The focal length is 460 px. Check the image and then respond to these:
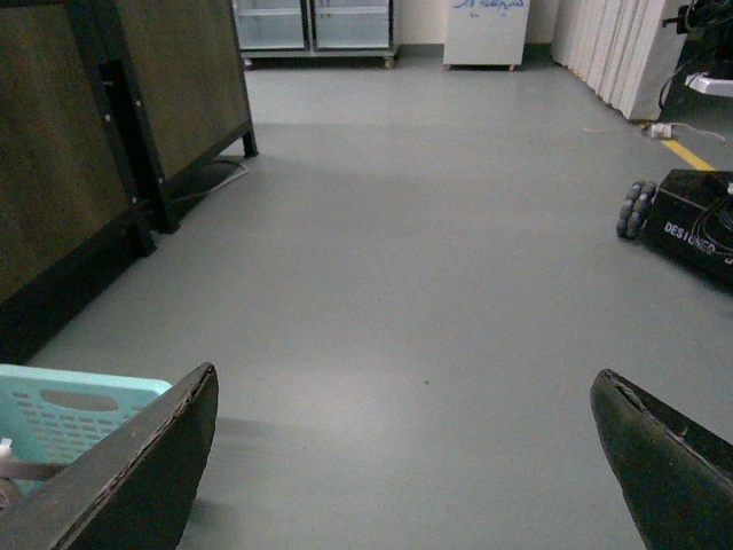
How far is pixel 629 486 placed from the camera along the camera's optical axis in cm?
8.7

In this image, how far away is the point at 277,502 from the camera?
2.102 ft

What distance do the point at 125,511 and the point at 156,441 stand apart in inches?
0.42

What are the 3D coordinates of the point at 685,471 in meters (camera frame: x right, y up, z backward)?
(0.052, -0.031, -0.073)

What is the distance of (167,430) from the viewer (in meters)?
0.08

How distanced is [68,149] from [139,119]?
0.744 ft

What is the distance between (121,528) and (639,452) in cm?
8.9

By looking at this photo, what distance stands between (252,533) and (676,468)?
2.119 ft

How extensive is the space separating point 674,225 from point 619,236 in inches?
7.76

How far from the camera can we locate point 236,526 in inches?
24.16

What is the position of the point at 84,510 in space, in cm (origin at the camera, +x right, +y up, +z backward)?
(-3.8, -3.1, -6.1)

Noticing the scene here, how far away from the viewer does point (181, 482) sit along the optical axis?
0.271 ft

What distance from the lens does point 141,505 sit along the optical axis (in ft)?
0.23

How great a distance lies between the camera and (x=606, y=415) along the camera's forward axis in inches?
3.69

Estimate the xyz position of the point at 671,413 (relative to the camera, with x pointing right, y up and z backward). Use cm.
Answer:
(5.6, -2.4, -8.2)

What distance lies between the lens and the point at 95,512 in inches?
2.43

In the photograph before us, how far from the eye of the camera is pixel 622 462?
0.289 ft
